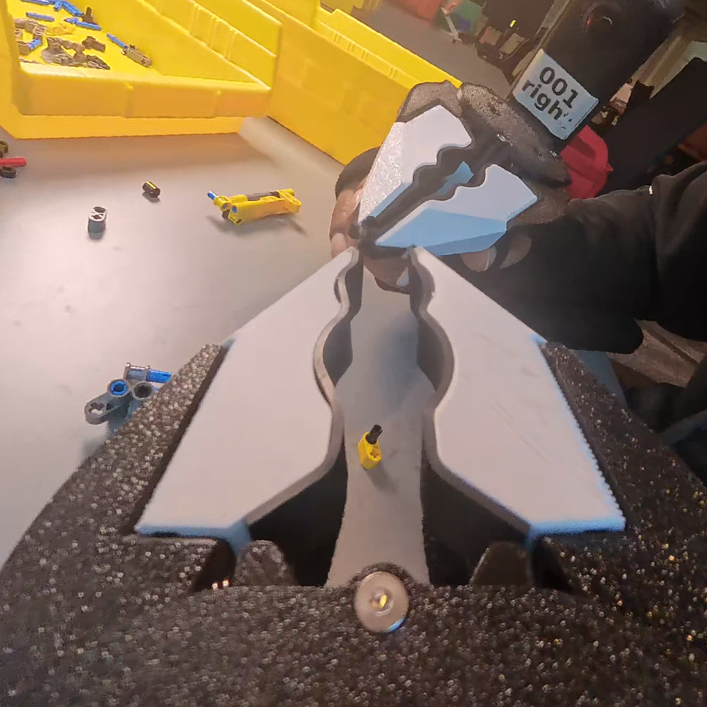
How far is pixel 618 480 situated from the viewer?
0.069 metres

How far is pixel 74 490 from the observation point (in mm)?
74

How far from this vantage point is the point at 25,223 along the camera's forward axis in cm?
25.6

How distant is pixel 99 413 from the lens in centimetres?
18.6

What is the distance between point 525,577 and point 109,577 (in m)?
0.051

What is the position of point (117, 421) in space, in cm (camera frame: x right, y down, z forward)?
(-9.1, 2.4, 19.9)

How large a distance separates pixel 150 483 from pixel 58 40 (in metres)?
0.467

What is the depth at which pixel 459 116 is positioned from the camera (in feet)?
0.691

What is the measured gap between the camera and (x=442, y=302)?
0.354 feet

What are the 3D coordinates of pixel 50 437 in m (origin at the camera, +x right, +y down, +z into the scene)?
(-0.109, 0.028, 0.187)

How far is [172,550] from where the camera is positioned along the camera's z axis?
6.6cm

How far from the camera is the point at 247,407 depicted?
0.085 metres

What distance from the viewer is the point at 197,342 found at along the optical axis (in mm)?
244

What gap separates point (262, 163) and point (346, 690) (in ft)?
1.381

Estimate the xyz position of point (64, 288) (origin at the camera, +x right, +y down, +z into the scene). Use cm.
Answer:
(-13.6, -3.4, 23.6)
